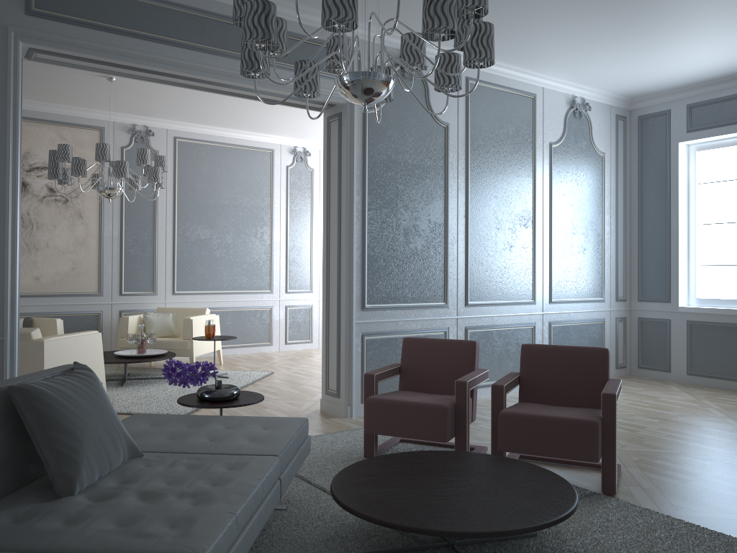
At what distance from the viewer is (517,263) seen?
5440 millimetres

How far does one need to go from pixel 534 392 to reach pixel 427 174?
2.07 metres

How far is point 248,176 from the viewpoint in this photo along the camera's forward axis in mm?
7957

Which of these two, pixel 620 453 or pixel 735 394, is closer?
pixel 620 453

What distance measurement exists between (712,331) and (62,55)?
5.55 metres

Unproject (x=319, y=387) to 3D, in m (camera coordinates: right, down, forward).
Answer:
(-0.43, 1.07, 5.59)

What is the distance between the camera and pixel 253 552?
2.26 m

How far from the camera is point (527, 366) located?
341 centimetres

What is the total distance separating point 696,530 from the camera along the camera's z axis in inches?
97.5

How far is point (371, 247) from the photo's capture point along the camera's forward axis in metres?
4.56

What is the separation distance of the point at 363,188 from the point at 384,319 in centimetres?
95

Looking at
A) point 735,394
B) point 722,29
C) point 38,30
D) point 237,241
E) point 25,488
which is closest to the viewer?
point 25,488

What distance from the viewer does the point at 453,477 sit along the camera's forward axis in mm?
2390

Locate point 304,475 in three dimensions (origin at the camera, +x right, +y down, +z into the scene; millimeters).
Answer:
(-312, 1030, 3129)

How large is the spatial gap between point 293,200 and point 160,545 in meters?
7.02

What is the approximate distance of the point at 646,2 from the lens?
13.4ft

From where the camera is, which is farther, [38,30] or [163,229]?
[163,229]

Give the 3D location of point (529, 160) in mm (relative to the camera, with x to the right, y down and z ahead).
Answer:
(1396, -912, 5539)

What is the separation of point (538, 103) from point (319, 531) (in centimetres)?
434

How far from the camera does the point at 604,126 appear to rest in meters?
6.17

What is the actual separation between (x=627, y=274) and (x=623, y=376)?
1.01m

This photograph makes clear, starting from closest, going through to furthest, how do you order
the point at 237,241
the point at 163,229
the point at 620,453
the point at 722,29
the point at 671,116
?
the point at 620,453 < the point at 722,29 < the point at 671,116 < the point at 163,229 < the point at 237,241

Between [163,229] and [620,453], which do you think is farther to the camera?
[163,229]
